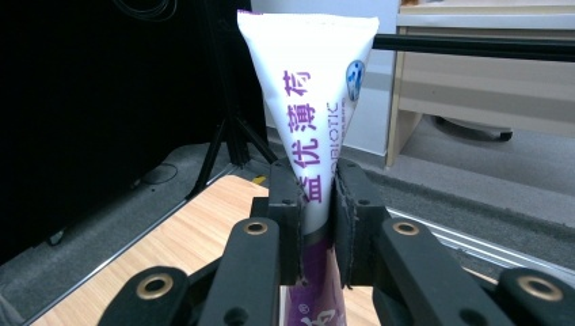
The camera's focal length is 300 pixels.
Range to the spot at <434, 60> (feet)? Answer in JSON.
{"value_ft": 3.7}

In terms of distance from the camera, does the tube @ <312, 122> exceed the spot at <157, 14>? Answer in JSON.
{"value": false}

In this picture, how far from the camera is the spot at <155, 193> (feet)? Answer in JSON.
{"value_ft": 5.3}

